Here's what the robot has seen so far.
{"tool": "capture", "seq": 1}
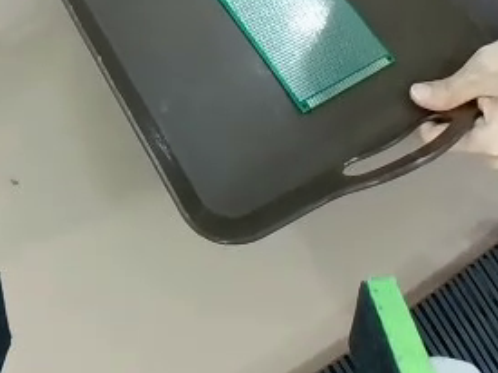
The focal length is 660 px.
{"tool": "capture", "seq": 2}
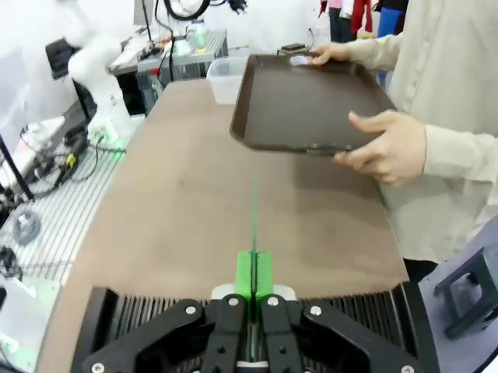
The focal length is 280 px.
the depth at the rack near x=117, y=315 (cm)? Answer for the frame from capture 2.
35.4 cm
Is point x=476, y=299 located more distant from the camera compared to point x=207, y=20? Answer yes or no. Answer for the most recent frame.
no
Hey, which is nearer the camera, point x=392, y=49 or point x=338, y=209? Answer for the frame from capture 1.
point x=392, y=49
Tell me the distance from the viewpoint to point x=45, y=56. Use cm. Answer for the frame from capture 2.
215.6 cm
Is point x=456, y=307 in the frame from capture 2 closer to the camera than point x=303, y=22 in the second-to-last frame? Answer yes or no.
no
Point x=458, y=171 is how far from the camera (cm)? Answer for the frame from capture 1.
61.6 cm
